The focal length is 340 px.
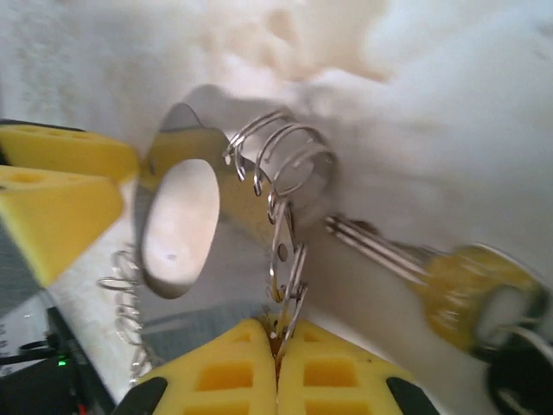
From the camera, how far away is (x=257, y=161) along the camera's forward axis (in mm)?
112

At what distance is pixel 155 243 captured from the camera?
18.2cm

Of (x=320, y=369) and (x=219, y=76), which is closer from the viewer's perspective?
(x=320, y=369)

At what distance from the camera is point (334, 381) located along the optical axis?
73 millimetres

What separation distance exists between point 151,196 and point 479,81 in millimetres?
153

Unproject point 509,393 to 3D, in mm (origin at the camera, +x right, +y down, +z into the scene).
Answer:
(48, 37, 69)

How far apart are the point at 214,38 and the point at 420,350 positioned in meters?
0.119

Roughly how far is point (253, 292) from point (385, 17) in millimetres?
94

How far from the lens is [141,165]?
0.180 meters

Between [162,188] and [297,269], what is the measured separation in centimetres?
9.6

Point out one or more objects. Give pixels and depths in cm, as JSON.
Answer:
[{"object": "blurred key", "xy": [380, 246], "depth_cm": 8.9}]

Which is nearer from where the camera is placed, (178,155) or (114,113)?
(178,155)

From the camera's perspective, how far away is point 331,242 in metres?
0.100

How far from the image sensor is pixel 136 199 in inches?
7.46

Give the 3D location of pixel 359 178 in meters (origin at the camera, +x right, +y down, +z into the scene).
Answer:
(0.022, -0.009, 0.090)

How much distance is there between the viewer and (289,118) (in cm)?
10.3

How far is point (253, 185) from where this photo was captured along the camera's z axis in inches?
4.60

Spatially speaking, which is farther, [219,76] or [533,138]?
[219,76]
